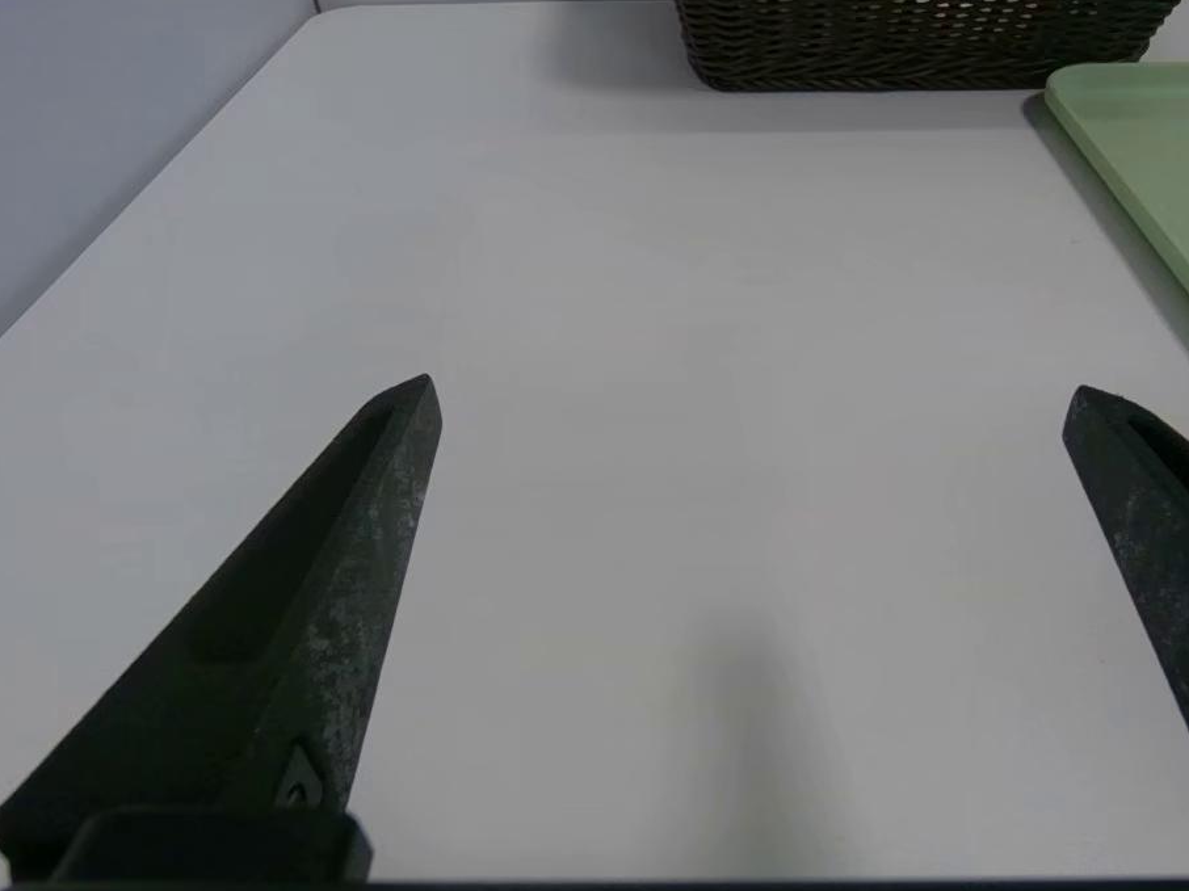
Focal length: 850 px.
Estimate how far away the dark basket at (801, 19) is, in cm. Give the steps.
Real span ≈ 24.1 cm
Edge pixels: (681, 20), (1163, 20)
Apparent span = 1163 - 681 = 482 px
Depth = focal length * real span / apparent span = 850 * 24.1 / 482 = 42.5 cm
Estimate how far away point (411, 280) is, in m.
0.323
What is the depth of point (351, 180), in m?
0.385
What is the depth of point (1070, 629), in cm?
20.3
